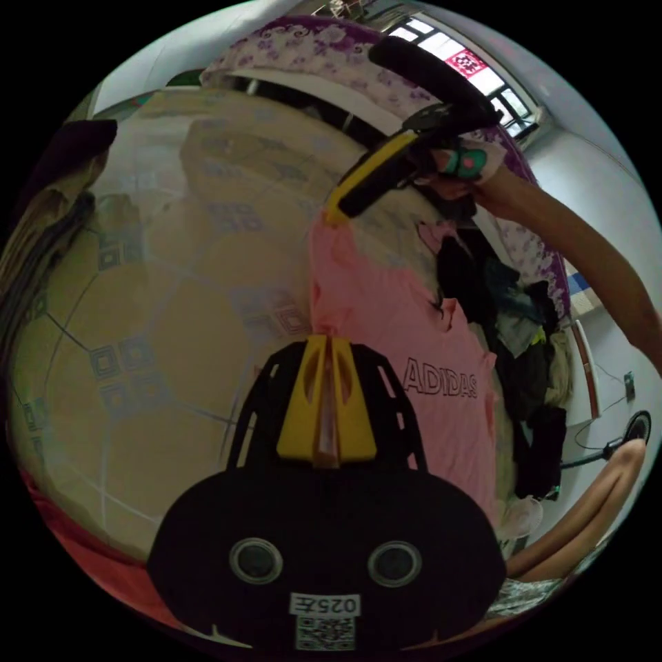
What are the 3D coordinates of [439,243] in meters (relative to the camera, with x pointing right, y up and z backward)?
(0.433, 0.383, -0.665)

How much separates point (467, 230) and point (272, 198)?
3.287 feet

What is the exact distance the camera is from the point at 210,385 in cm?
16.1

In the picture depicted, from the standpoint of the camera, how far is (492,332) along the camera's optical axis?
2.280 feet

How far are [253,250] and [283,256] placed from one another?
0.145 ft

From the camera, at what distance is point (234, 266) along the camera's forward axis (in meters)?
0.218

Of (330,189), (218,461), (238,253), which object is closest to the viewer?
(218,461)

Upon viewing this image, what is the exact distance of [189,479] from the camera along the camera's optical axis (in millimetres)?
116

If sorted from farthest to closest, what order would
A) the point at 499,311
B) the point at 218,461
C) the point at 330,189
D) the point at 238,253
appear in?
the point at 499,311 → the point at 330,189 → the point at 238,253 → the point at 218,461

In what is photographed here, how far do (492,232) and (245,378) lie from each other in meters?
1.119

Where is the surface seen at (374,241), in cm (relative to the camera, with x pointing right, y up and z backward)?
(10.0, 23.4, -42.8)

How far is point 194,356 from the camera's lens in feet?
0.528

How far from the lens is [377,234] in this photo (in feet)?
1.489

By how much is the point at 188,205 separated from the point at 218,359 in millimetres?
250

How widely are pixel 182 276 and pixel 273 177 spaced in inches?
12.73

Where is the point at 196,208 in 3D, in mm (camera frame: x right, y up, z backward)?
(-207, 197, -211)

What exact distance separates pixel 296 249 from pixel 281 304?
10.7cm

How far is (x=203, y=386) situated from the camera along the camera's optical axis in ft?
0.514

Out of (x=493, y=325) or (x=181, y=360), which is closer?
(x=181, y=360)

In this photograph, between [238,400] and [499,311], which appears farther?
[499,311]

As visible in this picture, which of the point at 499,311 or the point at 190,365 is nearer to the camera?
the point at 190,365

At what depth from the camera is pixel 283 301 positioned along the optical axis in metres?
0.239

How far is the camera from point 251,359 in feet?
0.630
